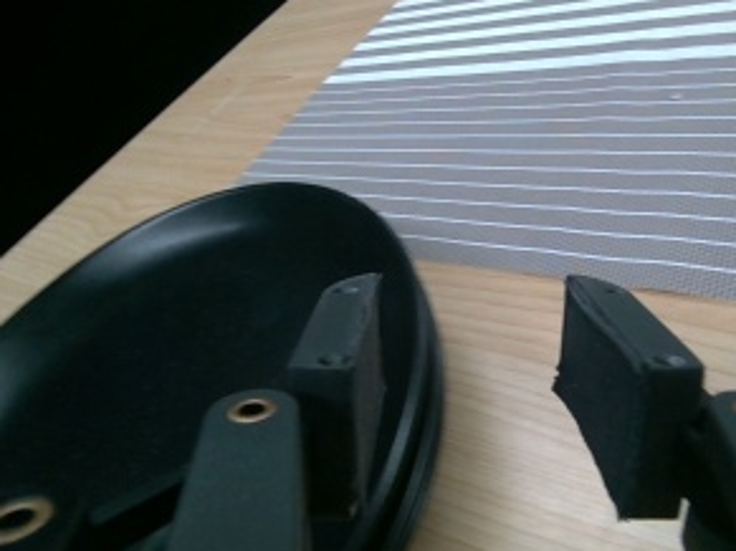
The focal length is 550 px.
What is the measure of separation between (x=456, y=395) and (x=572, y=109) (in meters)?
0.168

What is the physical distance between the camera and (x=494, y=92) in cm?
31.4

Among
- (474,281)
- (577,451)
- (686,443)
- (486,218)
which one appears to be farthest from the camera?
(486,218)

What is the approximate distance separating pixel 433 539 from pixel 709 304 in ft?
0.390

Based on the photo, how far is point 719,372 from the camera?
0.158 metres

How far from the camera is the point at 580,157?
0.811ft

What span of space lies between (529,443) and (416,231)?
12.1 centimetres

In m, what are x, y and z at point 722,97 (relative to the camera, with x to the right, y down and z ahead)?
(0.161, -0.082, 0.235)

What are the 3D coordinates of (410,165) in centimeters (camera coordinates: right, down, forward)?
(2.4, -6.0, 29.9)

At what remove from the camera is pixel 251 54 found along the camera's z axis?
52.5 cm

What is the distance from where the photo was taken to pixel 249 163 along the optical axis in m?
0.377

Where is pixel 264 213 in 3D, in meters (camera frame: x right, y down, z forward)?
(-0.046, -0.028, 0.253)

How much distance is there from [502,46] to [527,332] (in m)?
0.226

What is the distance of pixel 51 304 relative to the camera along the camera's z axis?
0.871ft

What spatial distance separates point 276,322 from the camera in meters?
0.232

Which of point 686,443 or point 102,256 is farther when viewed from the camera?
point 102,256

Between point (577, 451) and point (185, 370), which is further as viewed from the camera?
point (185, 370)

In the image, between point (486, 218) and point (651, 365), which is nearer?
point (651, 365)

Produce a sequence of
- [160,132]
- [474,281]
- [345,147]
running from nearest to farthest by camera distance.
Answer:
[474,281], [345,147], [160,132]

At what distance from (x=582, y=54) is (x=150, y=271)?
10.19 inches

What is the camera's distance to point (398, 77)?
1.232ft

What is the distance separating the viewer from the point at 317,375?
74mm

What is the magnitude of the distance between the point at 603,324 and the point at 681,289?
12.5cm
